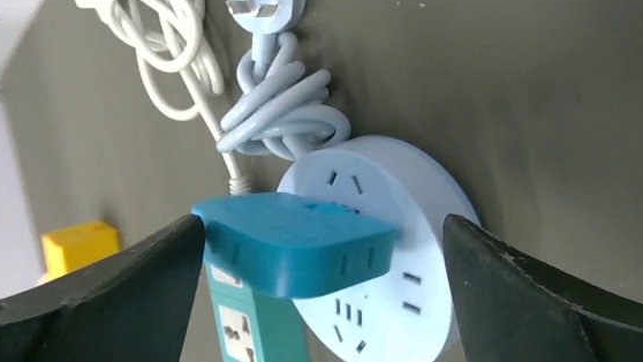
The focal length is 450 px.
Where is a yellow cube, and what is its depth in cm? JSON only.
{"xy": [74, 247], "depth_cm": 45.4}
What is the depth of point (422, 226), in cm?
15.9
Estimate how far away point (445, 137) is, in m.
0.182
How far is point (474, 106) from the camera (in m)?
0.170
